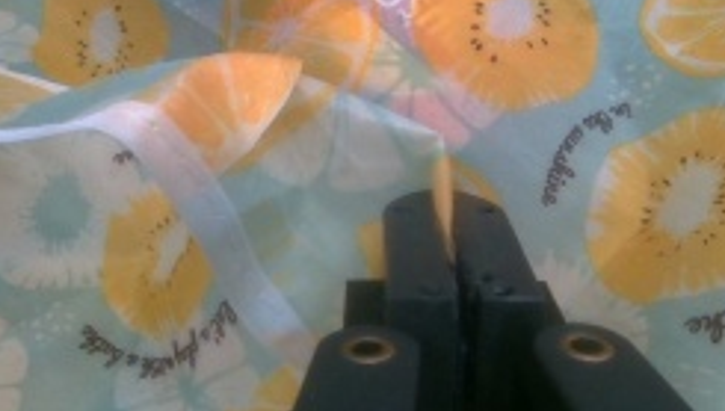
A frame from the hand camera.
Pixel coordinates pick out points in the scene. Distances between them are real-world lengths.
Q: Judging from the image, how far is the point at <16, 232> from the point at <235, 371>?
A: 70mm
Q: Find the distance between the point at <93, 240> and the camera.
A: 163mm
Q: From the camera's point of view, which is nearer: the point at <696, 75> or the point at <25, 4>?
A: the point at <696, 75>
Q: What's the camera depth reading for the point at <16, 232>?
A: 163mm
